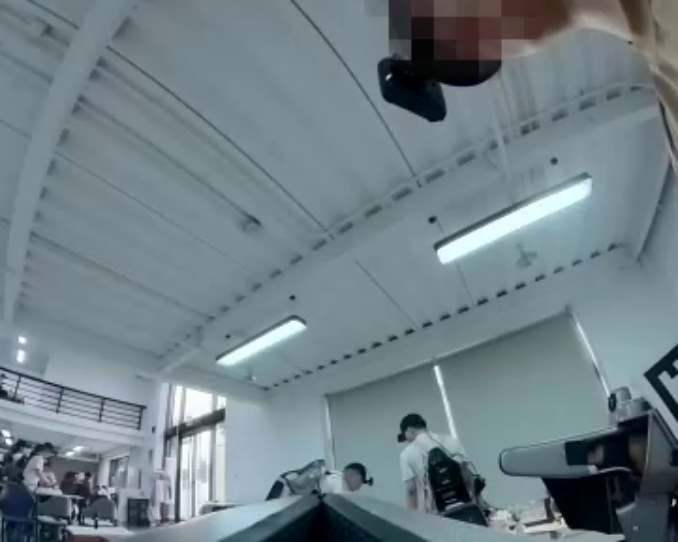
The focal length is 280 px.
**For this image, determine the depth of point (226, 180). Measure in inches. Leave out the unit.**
67.3

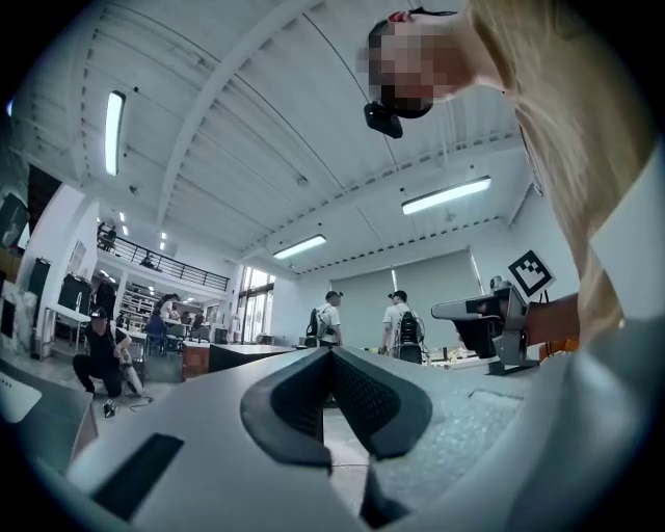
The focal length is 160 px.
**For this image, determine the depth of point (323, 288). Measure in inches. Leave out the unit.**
162.1

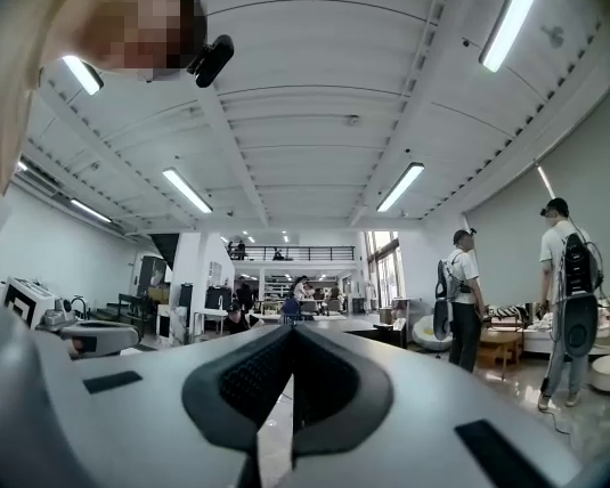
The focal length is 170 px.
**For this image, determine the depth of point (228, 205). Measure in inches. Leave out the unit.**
124.8

